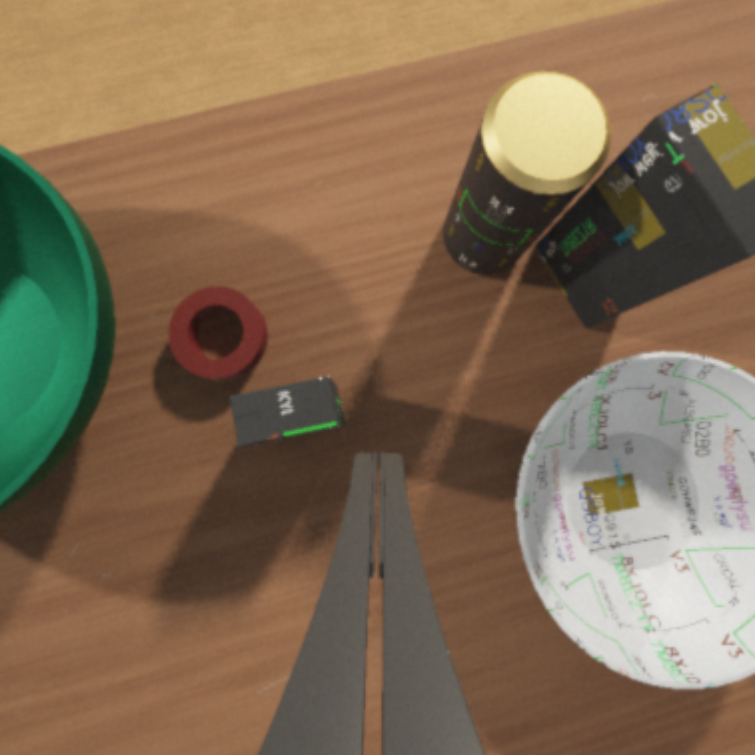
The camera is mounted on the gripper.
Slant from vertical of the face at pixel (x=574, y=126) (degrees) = 90
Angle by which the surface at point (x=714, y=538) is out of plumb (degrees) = 52
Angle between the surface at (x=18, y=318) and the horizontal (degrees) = 0
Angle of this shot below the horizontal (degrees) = 85
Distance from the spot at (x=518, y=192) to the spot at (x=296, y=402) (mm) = 135
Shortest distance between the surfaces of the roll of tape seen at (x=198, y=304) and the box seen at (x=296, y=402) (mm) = 19
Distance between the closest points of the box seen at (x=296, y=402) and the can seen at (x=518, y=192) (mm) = 105
